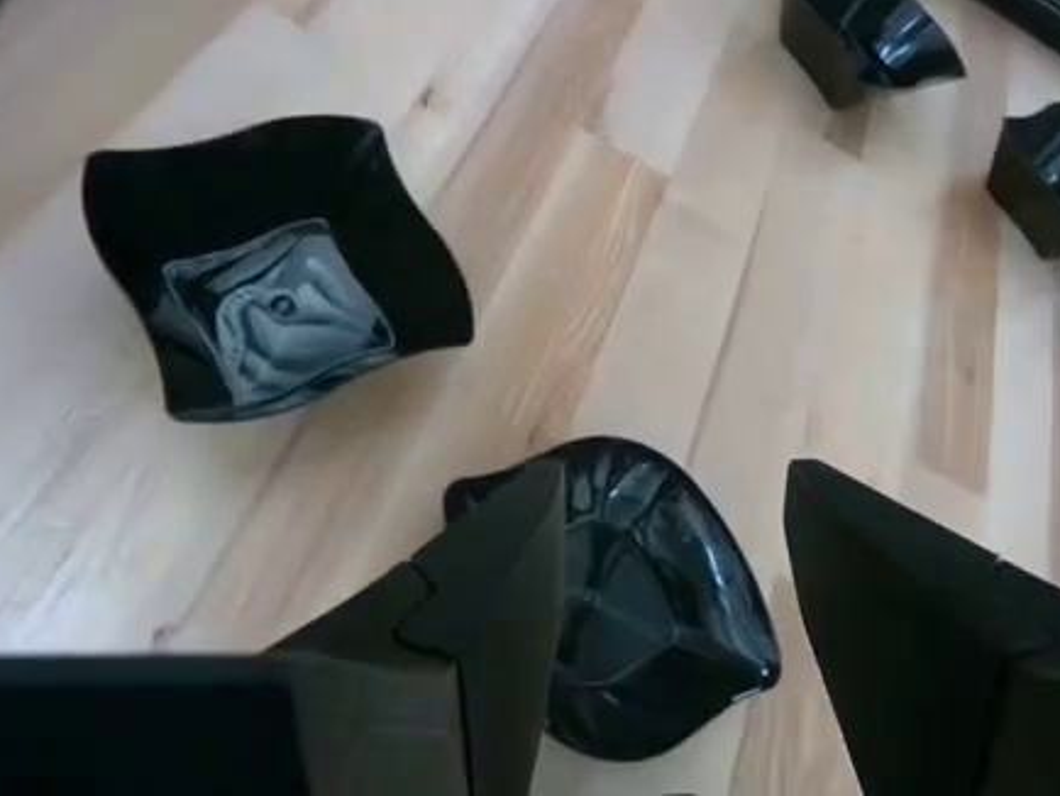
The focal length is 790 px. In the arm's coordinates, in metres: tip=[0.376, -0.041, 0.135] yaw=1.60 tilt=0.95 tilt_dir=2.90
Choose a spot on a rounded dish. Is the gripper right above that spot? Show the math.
Rounded dish: pixel (616, 589)
Where the gripper would land: (469, 679)
Error right in the image ≈ 0.035 m
Error up in the image ≈ 0.023 m
Image right, in the arm's axes = (cos(yaw), sin(yaw)) = (cos(1.60), sin(1.60)) = (-0.029, 1.000)
Image up, in the arm's axes = (-sin(yaw), cos(yaw)) = (-1.000, -0.029)
Move = error right × image right + error up × image up = 0.035 × (-0.029, 1.000) + 0.023 × (-1.000, -0.029) = (-0.024, 0.034) m
Goal = tip + move = (0.376, -0.041) + (-0.024, 0.034) = (0.352, -0.007) m
Length of the move = √((-0.024)² + 0.034²) = 0.042 m
Lined up (within 0.02 m)? 0.042 ≥ 0.02, so no
